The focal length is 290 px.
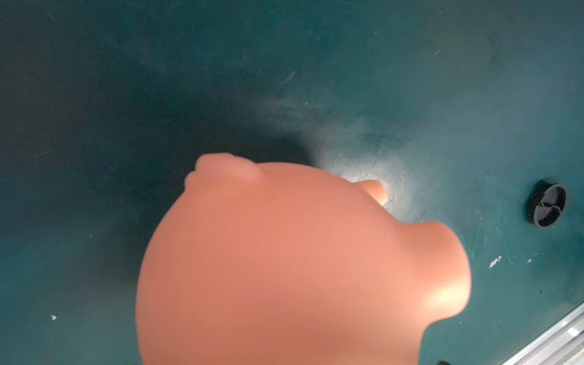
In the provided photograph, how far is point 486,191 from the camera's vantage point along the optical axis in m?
0.215

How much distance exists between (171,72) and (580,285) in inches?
16.34

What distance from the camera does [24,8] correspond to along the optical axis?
109 millimetres

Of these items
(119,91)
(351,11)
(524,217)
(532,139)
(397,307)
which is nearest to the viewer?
(397,307)

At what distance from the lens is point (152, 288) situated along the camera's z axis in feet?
0.278

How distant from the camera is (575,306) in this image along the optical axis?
307 mm

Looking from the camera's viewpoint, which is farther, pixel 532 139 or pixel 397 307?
pixel 532 139

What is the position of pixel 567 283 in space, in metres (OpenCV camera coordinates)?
(0.275, 0.095, 0.288)

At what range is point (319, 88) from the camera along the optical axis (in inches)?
6.05

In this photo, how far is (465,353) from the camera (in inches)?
10.46

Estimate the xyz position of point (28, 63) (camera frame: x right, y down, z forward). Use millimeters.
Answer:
(-103, -43, 113)

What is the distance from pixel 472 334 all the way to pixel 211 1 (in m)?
0.314

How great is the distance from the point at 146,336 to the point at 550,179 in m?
0.296

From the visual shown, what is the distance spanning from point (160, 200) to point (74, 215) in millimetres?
38

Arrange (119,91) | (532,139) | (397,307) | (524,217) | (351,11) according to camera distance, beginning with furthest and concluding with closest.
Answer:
(524,217) > (532,139) > (351,11) > (119,91) > (397,307)

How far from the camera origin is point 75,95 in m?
0.120

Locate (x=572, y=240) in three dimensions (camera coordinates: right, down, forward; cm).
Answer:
(25.9, 5.0, 26.9)

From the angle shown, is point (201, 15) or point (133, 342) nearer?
point (201, 15)

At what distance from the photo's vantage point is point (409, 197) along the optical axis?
193 millimetres

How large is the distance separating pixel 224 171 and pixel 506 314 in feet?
1.007

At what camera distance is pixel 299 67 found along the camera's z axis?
147 millimetres

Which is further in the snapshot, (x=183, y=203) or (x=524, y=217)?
(x=524, y=217)

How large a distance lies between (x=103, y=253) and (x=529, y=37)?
27.4cm
